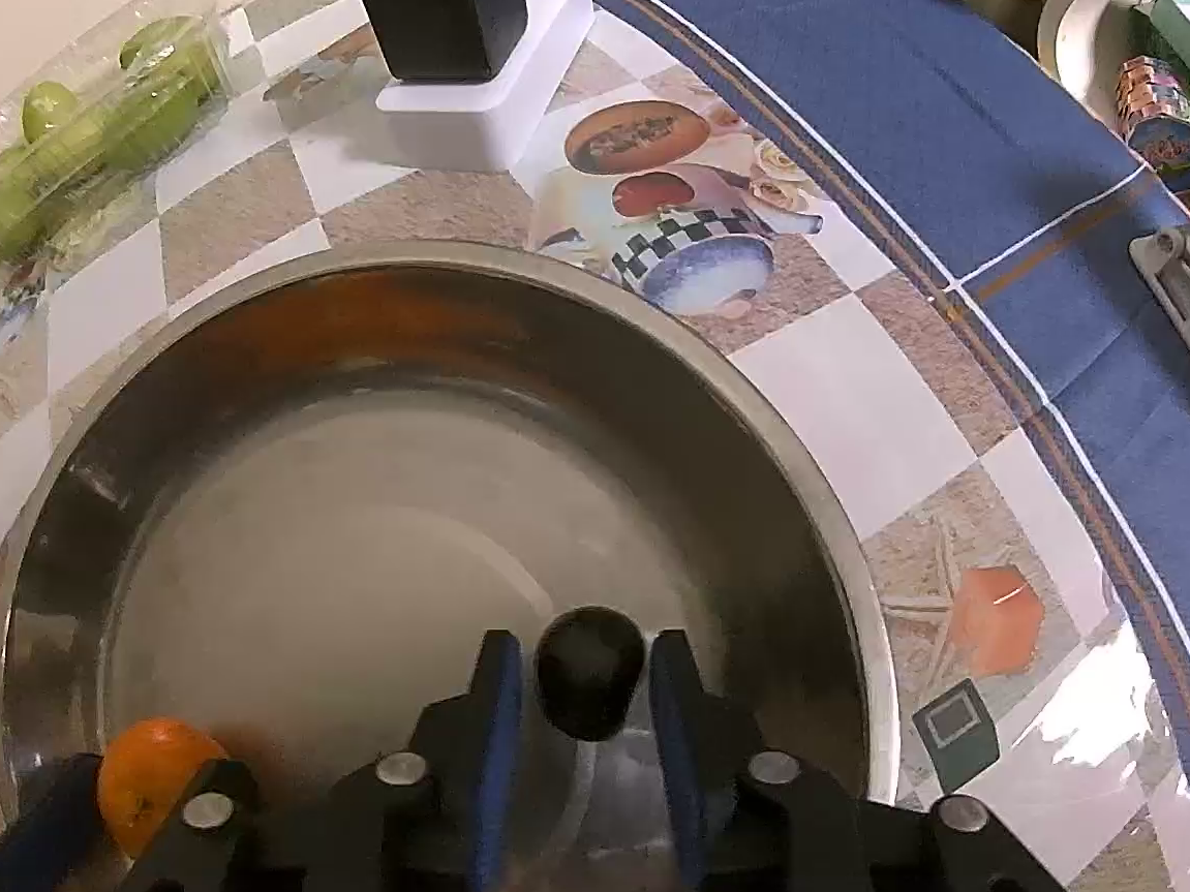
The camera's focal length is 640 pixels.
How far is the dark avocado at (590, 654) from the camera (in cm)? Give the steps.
True span: about 2.7 cm
Endpoints: (564, 734), (606, 608)
Span in pixels = sqrt((606 - 564)^2 + (734 - 608)^2) = 133 px
Depth = focal length * true span / span in pixels = 640 * 2.7 / 133 = 13.0 cm
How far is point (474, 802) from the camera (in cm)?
7.5
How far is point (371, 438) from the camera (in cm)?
16.6
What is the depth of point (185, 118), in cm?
21.5
